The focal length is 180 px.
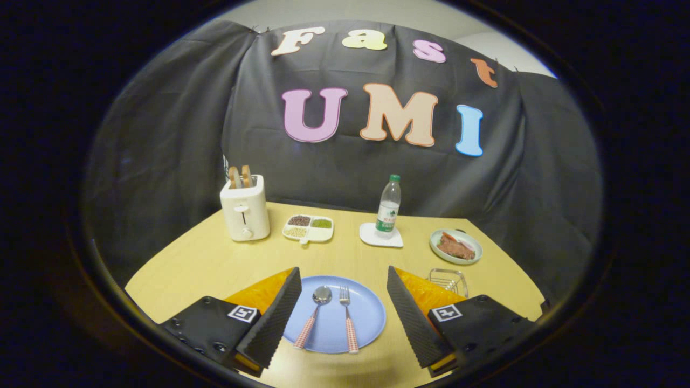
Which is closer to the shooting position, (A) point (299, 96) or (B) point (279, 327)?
(B) point (279, 327)

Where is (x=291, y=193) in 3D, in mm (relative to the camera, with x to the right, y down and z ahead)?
(-274, -43, 812)

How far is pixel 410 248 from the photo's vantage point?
19.85 inches

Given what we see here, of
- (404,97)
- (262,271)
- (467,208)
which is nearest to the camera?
(262,271)

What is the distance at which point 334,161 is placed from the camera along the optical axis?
75.4cm

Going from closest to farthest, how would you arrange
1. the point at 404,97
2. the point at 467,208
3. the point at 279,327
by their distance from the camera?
the point at 279,327 → the point at 404,97 → the point at 467,208

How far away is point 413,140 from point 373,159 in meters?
0.211

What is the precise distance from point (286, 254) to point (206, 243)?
26.2cm

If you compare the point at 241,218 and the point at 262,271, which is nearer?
the point at 262,271

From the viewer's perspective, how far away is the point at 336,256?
1.450 feet

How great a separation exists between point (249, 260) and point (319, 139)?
0.598 metres

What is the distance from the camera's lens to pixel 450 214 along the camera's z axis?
807 millimetres

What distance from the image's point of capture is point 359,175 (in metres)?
0.775

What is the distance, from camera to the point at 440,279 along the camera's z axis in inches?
14.27

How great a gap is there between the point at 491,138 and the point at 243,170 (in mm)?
1125

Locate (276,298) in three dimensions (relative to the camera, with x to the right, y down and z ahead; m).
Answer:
(-0.044, 0.068, 0.086)

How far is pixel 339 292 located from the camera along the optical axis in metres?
0.308

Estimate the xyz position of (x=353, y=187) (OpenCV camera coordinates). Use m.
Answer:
(0.021, -0.071, 0.795)

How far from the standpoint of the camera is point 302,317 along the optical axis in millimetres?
239

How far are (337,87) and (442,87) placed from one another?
503 millimetres

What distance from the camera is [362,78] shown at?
0.596 m

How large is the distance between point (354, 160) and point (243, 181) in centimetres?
46.9

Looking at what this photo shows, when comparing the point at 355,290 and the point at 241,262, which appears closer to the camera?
the point at 355,290
